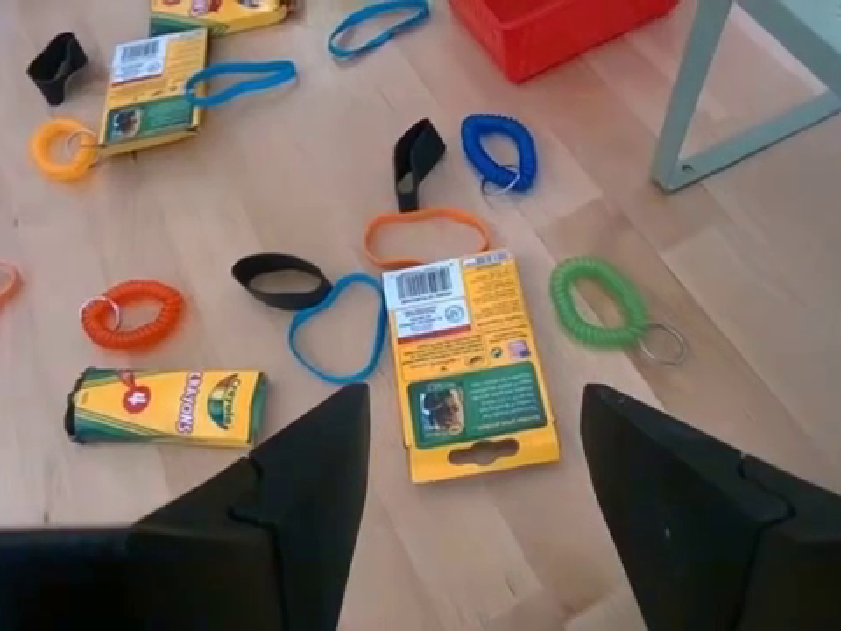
Prompt: Should the camera pan left to bring the orange coil at (x=135, y=291) to the centre of the shot?
Response: yes

Prompt: Suppose the orange coil at (x=135, y=291) leans over sideways onto the green coil at (x=582, y=269). Which side of the orange coil at (x=135, y=291) should be propped, right or left, camera's view?
Response: right

